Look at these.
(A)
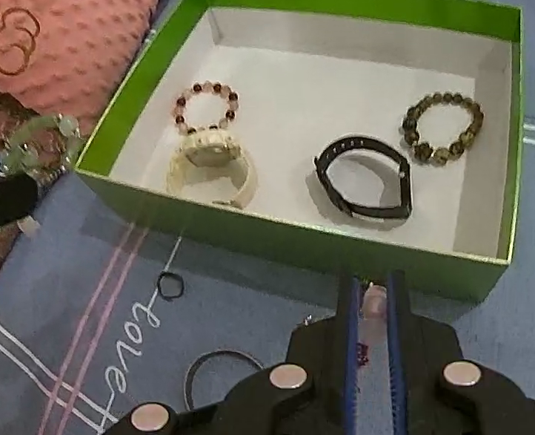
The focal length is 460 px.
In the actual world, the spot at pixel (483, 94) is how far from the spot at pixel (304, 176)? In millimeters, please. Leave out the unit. 161
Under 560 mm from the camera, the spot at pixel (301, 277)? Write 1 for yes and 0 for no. 1
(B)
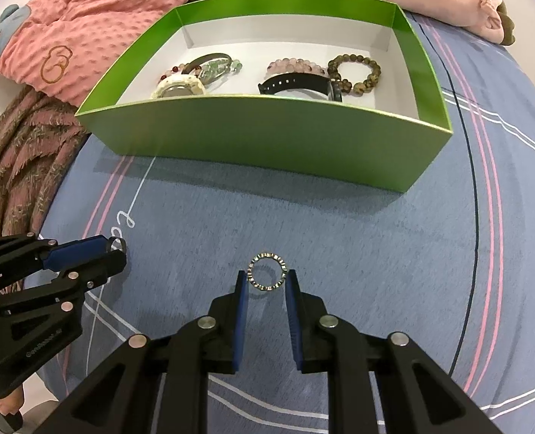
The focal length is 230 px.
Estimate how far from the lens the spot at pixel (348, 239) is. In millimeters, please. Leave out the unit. 149
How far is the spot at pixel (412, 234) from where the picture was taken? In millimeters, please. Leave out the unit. 143
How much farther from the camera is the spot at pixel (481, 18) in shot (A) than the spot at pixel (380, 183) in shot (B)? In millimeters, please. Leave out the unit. 145
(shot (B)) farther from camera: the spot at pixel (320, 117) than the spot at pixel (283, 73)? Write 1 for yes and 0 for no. 0
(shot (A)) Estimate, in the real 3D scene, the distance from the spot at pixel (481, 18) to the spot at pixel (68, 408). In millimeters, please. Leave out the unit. 429
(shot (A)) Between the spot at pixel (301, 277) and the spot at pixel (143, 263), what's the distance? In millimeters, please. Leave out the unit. 122
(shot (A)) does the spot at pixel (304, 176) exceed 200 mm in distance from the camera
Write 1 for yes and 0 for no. 1
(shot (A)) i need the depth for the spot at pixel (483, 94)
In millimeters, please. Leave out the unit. 330
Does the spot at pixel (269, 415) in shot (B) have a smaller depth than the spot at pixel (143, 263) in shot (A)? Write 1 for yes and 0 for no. 1
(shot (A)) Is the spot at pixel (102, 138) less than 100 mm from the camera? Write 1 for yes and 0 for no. 0
